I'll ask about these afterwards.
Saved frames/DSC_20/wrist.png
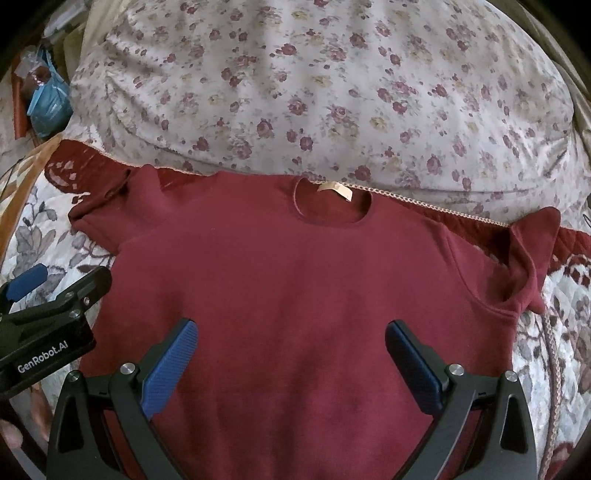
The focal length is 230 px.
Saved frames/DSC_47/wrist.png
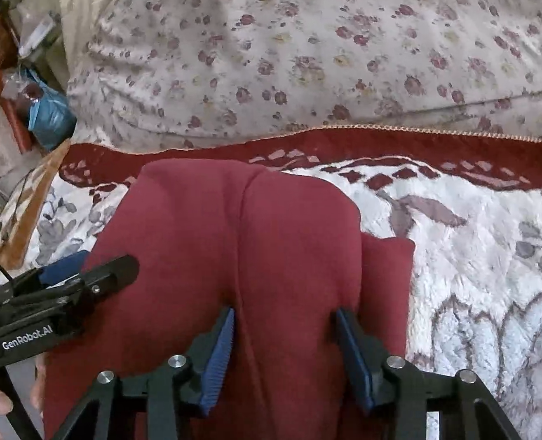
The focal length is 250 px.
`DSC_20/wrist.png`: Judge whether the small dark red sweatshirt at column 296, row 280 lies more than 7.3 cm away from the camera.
yes
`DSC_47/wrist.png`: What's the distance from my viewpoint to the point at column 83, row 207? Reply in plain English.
The point at column 83, row 207 is at a depth of 45.6 cm.
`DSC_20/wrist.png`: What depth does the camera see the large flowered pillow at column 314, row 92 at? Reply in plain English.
The range from the camera to the large flowered pillow at column 314, row 92 is 26.9 cm.
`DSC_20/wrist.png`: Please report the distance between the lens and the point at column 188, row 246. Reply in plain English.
Seen from the camera, the point at column 188, row 246 lies at a depth of 19.0 cm.
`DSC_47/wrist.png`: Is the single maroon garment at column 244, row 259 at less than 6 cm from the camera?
no
